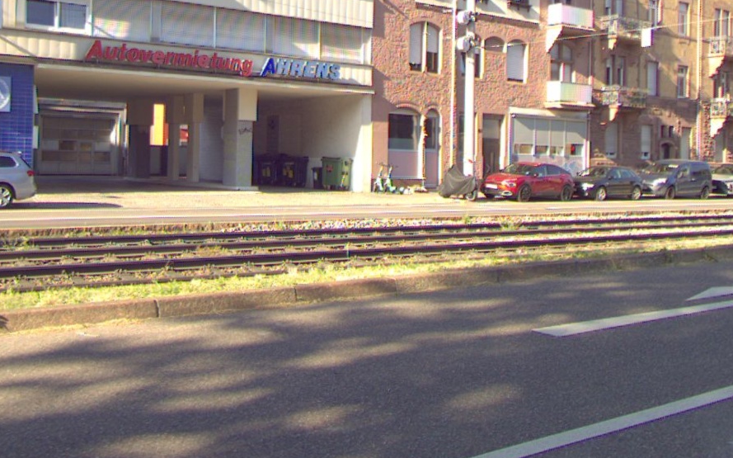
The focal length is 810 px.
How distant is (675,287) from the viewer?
9173mm

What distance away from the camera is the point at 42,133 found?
139 feet

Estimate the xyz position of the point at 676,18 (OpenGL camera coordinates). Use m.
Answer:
(18.11, 12.09, -50.39)

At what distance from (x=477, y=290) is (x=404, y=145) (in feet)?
89.8

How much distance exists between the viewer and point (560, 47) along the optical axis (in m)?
41.9

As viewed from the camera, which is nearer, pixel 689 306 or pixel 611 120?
pixel 689 306

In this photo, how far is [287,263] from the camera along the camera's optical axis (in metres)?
10.2

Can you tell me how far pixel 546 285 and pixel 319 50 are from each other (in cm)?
2443

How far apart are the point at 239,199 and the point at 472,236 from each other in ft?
36.2

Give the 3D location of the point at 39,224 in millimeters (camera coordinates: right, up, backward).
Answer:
(-5691, 25, -13570)

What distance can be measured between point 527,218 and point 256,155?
19.3 m

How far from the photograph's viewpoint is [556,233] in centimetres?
1651

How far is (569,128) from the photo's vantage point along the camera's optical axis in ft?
139

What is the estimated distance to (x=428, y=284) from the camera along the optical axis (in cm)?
864

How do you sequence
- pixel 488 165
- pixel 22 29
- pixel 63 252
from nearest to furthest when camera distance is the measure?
pixel 63 252 < pixel 22 29 < pixel 488 165

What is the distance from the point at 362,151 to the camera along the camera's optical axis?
1325 inches

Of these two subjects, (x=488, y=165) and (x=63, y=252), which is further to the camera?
(x=488, y=165)

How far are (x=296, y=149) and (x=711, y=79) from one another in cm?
2794

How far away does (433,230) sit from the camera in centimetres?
1660

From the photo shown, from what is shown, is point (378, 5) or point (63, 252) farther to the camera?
point (378, 5)

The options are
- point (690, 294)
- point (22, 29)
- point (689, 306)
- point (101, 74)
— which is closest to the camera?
point (689, 306)

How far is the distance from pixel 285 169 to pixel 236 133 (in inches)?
194

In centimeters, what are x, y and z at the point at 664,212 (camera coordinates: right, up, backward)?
(845, 55, -2504)
